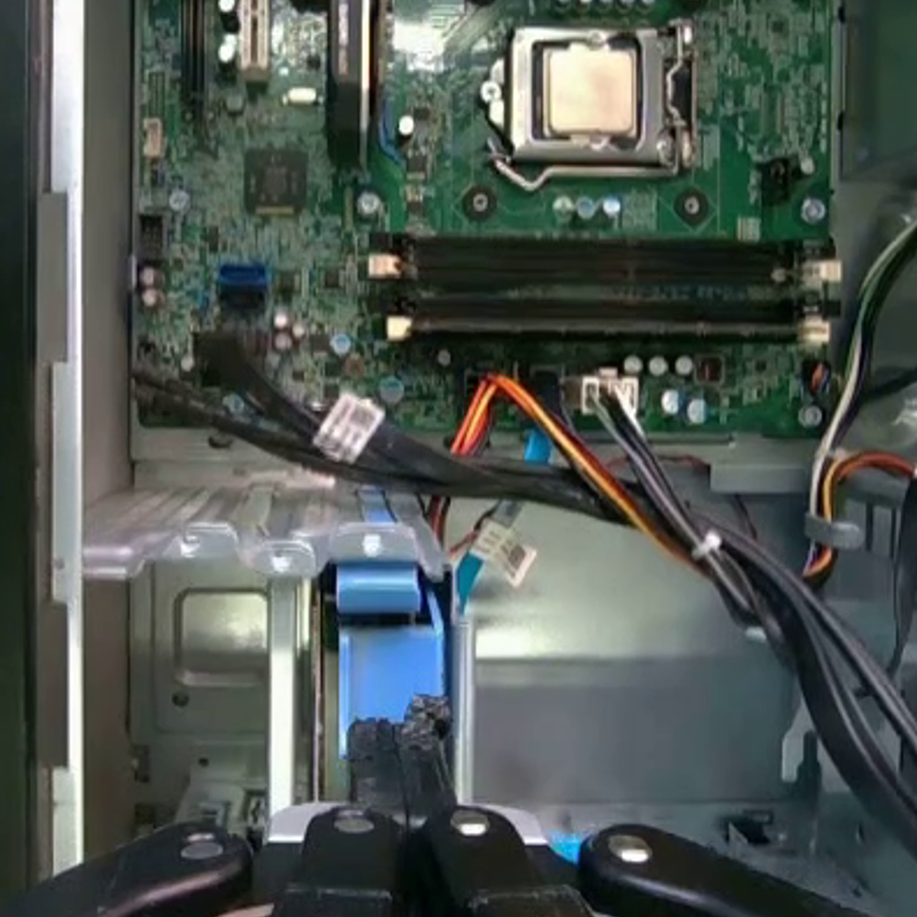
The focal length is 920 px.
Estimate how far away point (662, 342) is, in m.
0.319
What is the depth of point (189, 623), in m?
0.338
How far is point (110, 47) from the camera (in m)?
0.298
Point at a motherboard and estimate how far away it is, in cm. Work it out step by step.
Position in the image: (486, 91)
Edges: (140, 133), (832, 133)
Span in the image = 832 − 140 = 692 px
True span ≈ 24.4 cm
Distance = focal length × true span ÷ span in the image = 920 × 24.4 ÷ 692 = 32.4 cm
